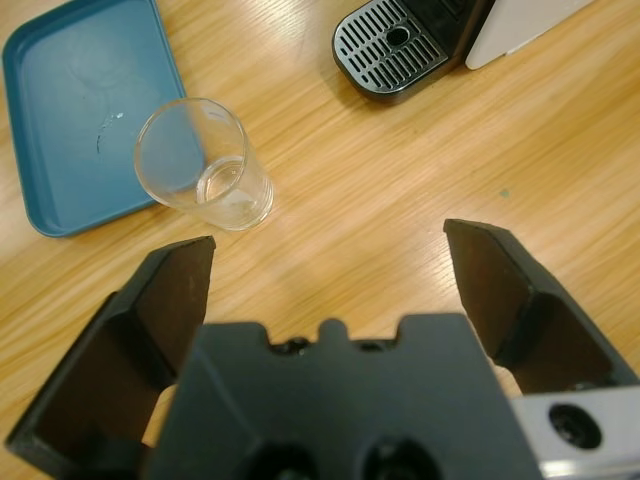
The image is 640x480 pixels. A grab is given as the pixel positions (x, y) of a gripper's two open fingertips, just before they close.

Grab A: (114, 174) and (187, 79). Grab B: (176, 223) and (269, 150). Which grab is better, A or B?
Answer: B

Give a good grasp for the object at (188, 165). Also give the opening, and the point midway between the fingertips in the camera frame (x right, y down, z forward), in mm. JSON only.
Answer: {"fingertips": [[160, 210], [249, 121]], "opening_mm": 90, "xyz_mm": [-87, -67, 212]}

